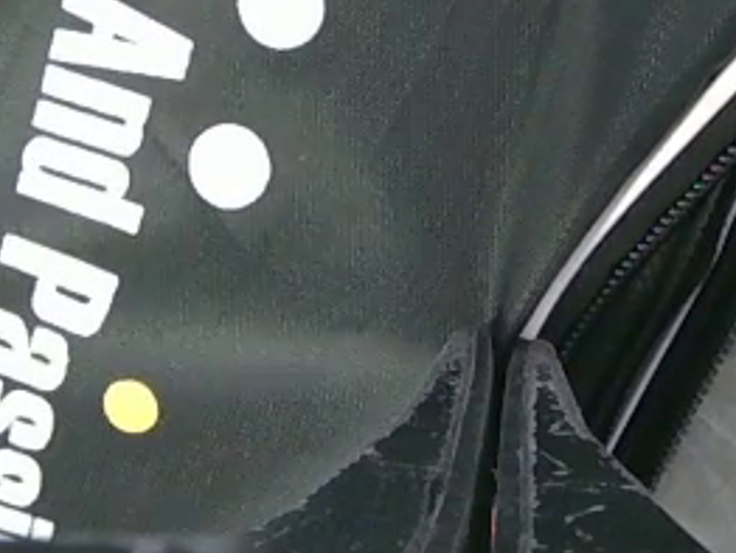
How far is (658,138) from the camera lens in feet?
0.479

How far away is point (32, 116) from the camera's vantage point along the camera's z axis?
176mm

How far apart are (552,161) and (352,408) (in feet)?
0.156

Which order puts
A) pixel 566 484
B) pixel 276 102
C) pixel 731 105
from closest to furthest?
pixel 566 484
pixel 731 105
pixel 276 102

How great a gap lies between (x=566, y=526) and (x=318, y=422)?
0.089 metres

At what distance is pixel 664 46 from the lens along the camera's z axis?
14.5 centimetres

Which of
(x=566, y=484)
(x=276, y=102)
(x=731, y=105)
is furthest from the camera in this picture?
(x=276, y=102)

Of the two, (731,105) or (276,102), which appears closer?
(731,105)

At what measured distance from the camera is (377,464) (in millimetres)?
100

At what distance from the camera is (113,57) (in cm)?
17.0

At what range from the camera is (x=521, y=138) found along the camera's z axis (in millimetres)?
154

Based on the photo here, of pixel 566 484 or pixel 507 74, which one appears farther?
pixel 507 74

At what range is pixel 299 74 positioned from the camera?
0.534 ft

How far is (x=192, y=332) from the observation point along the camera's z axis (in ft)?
0.571

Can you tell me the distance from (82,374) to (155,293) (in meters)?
0.018

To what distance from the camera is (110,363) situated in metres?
0.179

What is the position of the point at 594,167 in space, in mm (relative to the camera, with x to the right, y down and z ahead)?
(31, -15, 150)

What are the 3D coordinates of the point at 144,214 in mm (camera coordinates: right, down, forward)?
(-33, -9, 173)

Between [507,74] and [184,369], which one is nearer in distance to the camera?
[507,74]

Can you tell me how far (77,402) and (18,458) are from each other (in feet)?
0.047

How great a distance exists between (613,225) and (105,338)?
3.18 inches

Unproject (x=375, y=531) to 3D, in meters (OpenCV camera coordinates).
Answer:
(0.001, 0.019, 0.084)

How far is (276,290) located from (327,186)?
18 millimetres
